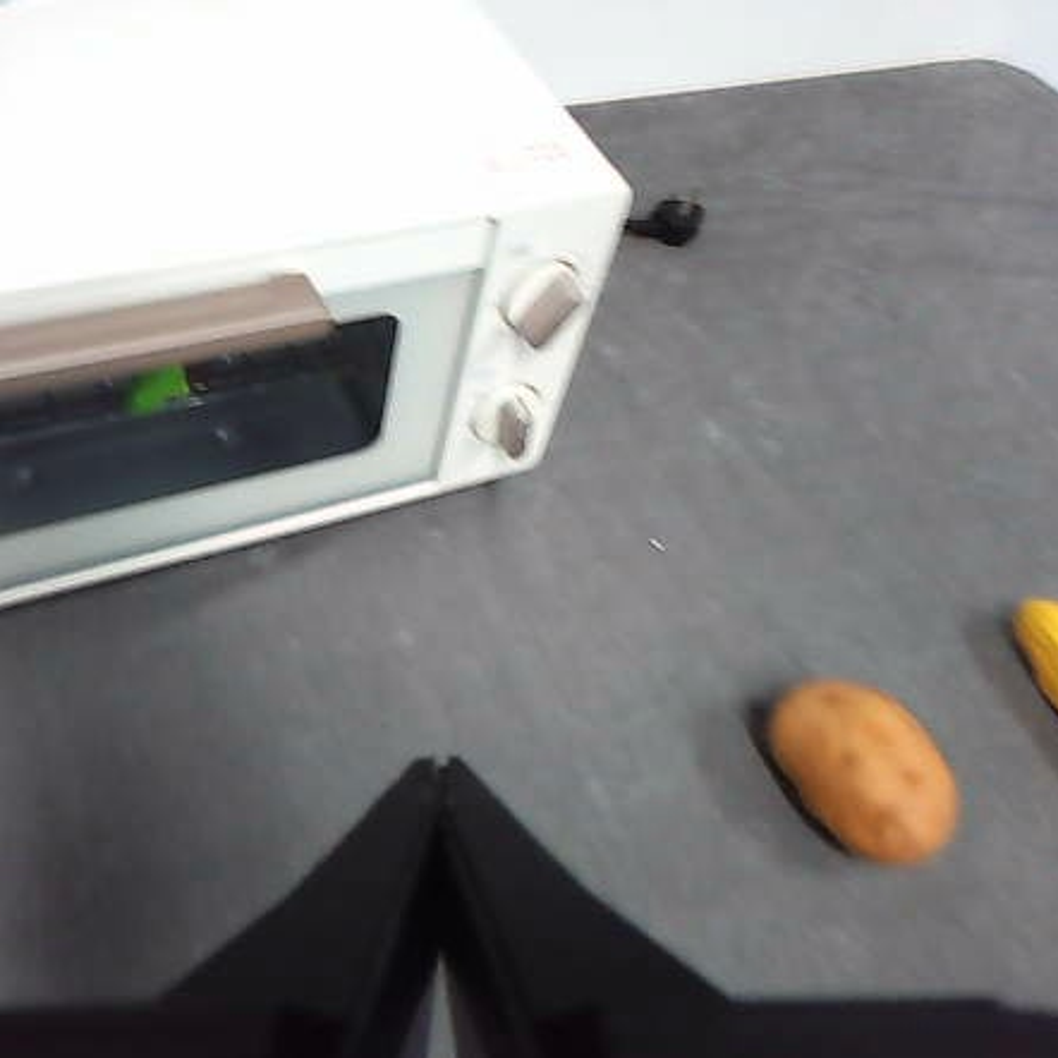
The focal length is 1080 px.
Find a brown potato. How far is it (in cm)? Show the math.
Pixel: (858, 755)
Opposite edges: (818, 818), (916, 719)
Size in pixels = sqrt((916 - 818)^2 + (818 - 719)^2) = 139 px
Physical size ≈ 6.3 cm
Depth = focal length * physical size / size in pixels = 1080 * 6.3 / 139 = 48.9 cm
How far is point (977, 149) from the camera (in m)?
0.920
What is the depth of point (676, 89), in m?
0.912
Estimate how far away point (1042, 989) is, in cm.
48.8
